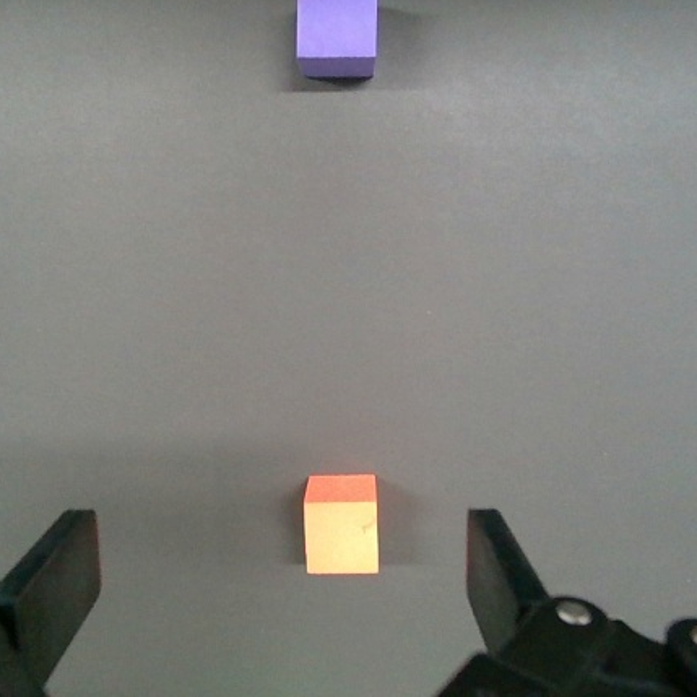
Query: will need to grip the orange block at x=342, y=509, how wide is it
I need it in inches.
Result: About 2.3 in across.
Query: How much distance separates the camera from the orange block at x=342, y=509 (inches)?
Result: About 20.6 in.
Query: What distance is there between the orange block at x=342, y=509 and the small violet-purple matte cube at x=337, y=7 (inches)?
Result: I get 15.8 in.
